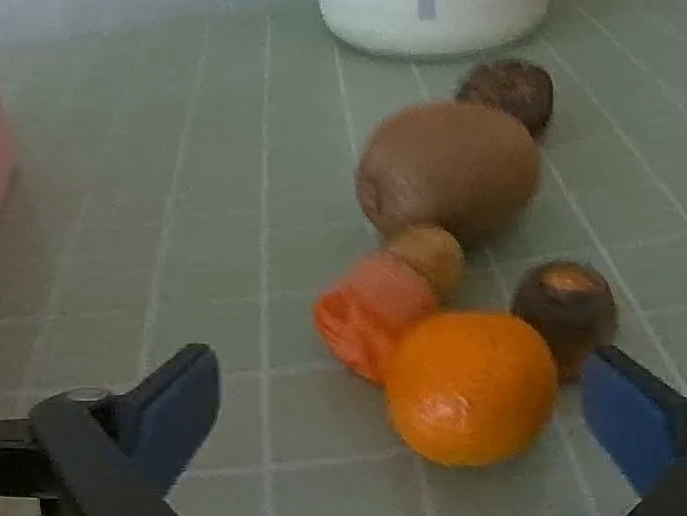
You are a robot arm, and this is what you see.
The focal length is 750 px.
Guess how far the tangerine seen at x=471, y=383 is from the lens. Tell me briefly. It's about 156 mm away.
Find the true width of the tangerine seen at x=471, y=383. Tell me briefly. Somewhere near 39 mm.
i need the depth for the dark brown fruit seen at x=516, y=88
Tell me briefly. 293 mm or so.
